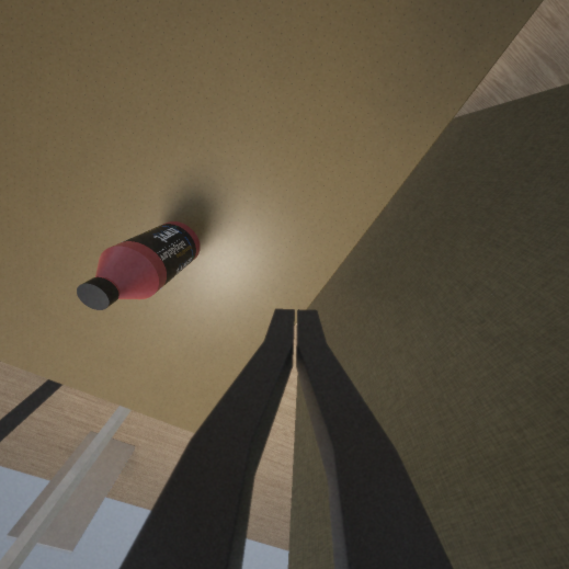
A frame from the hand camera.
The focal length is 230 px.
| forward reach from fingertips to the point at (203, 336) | 25.7 centimeters |
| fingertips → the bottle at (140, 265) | 22.0 centimeters |
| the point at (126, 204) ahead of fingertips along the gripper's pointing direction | 25.9 centimeters |
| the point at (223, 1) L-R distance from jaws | 8.1 centimeters left |
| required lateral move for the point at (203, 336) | left |
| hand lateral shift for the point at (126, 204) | 25.5 centimeters left |
